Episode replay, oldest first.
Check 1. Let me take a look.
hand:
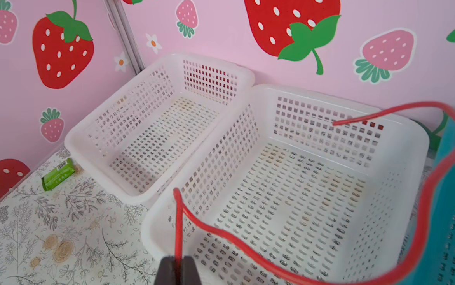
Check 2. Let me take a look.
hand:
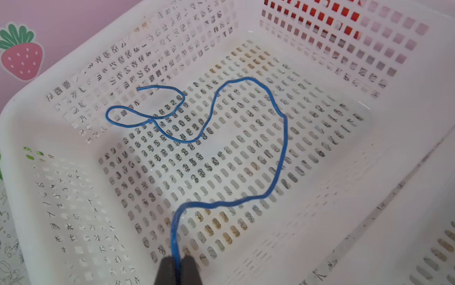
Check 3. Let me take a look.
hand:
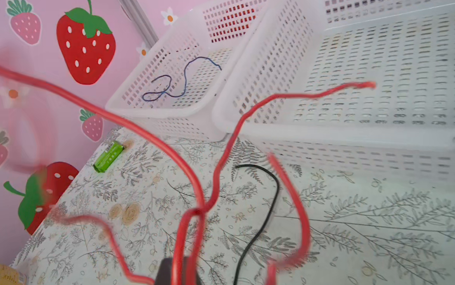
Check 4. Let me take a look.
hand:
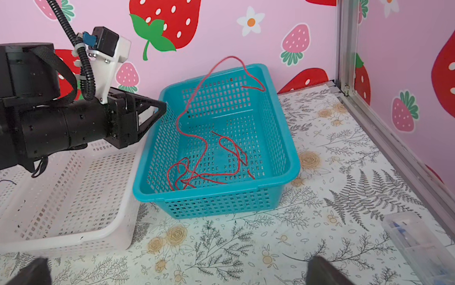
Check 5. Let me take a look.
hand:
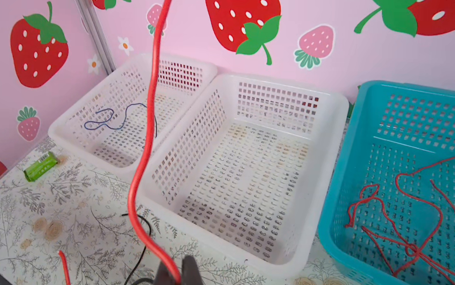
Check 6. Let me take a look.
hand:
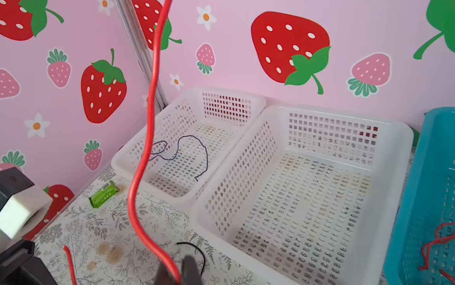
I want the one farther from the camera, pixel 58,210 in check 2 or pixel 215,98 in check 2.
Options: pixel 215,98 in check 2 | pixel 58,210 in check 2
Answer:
pixel 215,98 in check 2
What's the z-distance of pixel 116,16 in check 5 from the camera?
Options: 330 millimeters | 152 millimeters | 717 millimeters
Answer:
717 millimeters
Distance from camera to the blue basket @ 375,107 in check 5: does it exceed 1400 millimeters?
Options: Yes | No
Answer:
No
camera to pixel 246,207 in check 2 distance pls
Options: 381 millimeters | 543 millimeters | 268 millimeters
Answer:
268 millimeters
